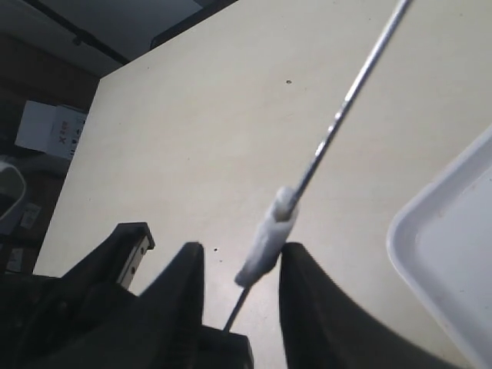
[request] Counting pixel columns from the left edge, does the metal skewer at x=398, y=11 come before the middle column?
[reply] no
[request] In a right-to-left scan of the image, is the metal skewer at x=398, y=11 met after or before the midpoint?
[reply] before
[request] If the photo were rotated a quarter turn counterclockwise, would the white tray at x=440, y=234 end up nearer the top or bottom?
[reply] top
